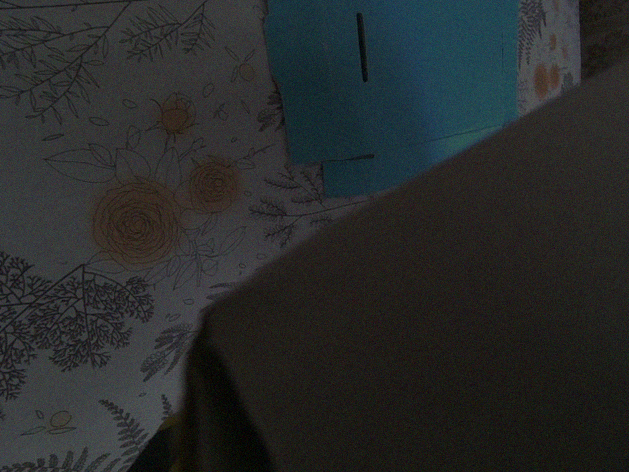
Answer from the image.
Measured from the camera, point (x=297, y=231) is 23.8 centimeters away.
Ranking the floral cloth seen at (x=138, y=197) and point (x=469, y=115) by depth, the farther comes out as point (x=469, y=115).
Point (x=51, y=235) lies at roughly 15.7 centimeters from the camera.
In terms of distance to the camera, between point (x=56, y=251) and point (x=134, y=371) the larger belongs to point (x=134, y=371).
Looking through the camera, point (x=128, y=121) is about 17.2 centimeters away.
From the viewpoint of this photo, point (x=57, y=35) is 15.3 centimeters away.
